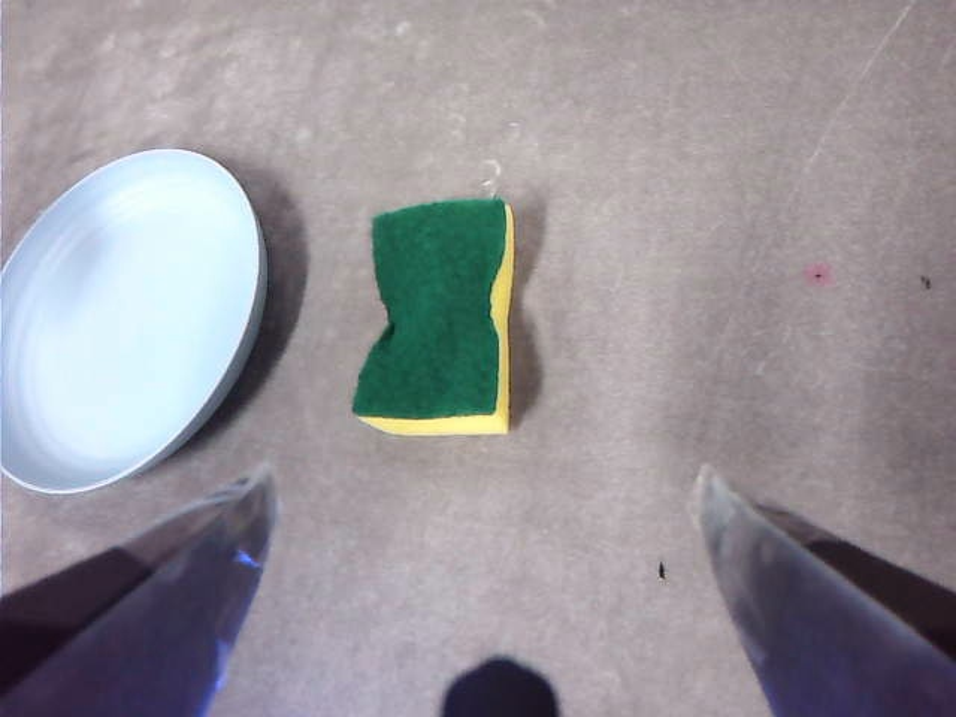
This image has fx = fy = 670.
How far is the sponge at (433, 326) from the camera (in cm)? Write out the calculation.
Actual span ≈ 10.3 cm
Edge pixels: (430, 434), (438, 201)
Span in pixels = √((438 − 430)² + (434 − 201)²) = 233 px
Depth = focal length × actual span / span in pixels = 670 × 10.3 / 233 = 29.6 cm
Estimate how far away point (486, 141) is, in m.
0.348
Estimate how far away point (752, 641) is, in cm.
10.4
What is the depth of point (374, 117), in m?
0.380
